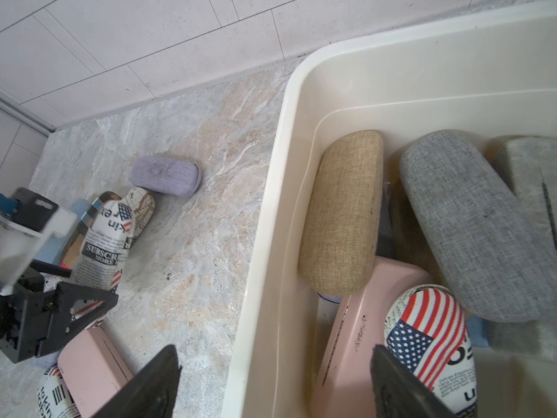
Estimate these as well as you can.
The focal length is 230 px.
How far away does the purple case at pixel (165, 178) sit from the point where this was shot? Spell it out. forty-two centimetres
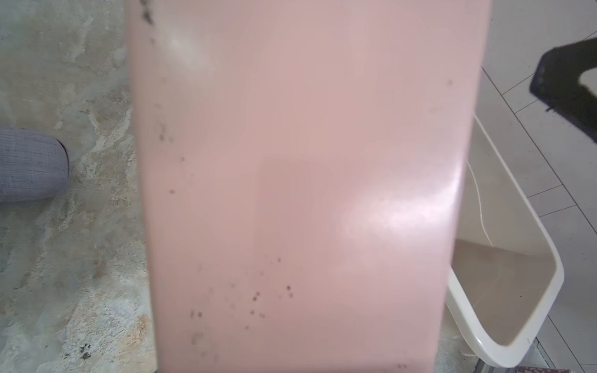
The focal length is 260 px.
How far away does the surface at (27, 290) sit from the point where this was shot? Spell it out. nineteen centimetres
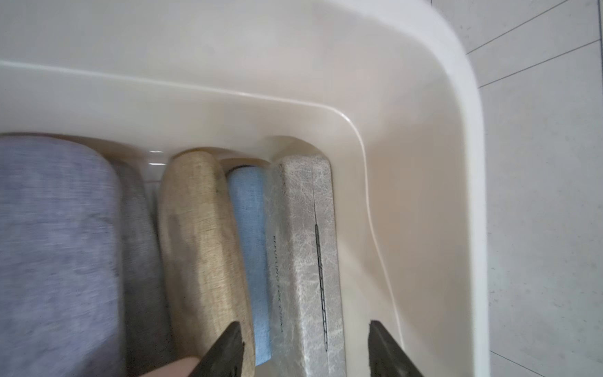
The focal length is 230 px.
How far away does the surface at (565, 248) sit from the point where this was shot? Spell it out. twenty-one centimetres
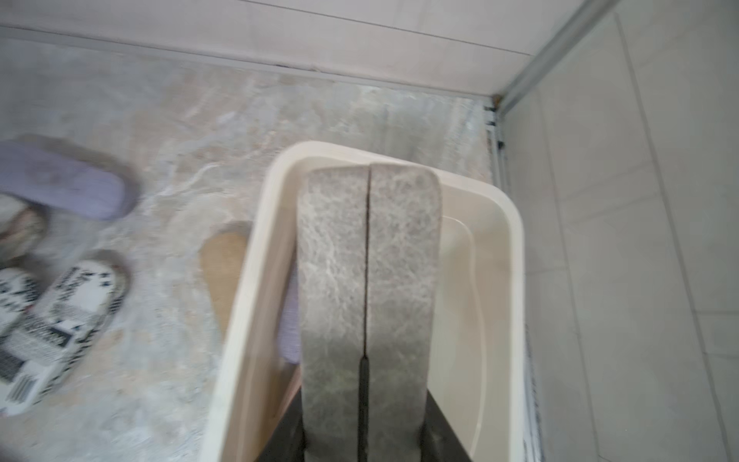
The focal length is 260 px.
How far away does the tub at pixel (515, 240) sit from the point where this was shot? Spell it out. twenty-five centimetres
